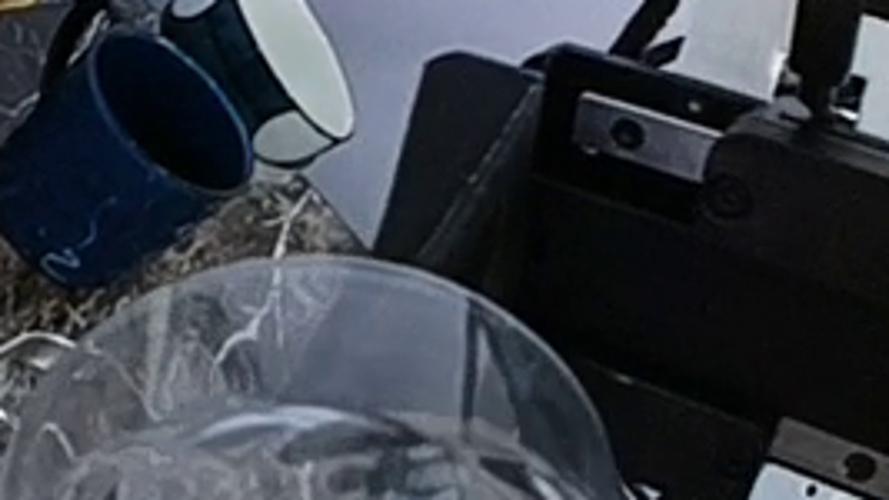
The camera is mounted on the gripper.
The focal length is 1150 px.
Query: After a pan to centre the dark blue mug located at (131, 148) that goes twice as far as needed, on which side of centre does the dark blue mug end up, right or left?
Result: right
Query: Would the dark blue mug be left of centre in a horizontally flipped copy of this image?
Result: no
